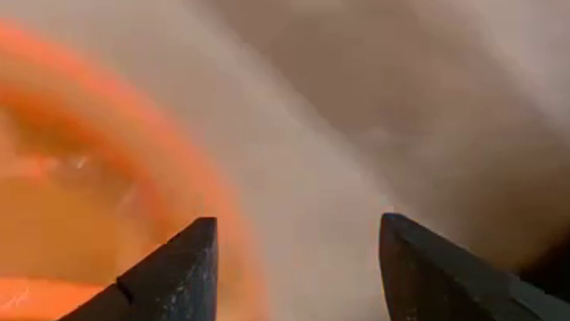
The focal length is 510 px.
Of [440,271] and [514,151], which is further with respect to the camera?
[514,151]

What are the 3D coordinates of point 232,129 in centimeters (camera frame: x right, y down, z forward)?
(-1.3, -0.8, 12.5)

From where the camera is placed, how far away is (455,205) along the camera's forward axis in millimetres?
144

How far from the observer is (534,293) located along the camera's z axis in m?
0.073

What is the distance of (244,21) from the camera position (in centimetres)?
11.5

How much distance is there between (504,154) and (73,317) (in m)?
0.116

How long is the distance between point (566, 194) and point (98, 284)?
0.131 meters

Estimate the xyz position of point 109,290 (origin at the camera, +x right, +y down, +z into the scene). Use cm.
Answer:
(-2.5, 1.8, 7.1)

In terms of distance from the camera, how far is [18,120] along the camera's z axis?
11.5cm

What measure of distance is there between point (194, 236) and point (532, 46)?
0.095 m

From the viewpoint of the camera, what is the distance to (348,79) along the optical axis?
4.91 inches

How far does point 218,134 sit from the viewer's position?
0.125m

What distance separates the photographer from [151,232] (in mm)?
132

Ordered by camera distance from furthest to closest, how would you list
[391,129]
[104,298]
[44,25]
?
[391,129]
[44,25]
[104,298]

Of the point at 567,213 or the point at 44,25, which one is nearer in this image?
the point at 44,25

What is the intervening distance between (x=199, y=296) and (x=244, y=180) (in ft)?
0.166

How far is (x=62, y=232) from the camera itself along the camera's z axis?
12.8cm

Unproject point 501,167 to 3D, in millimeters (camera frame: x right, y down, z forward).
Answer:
(58, 2, 141)

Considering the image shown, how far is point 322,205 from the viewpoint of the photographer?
0.450ft

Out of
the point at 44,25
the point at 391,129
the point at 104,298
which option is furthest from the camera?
the point at 391,129

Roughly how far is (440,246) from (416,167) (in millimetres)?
49

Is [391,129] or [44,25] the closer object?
[44,25]
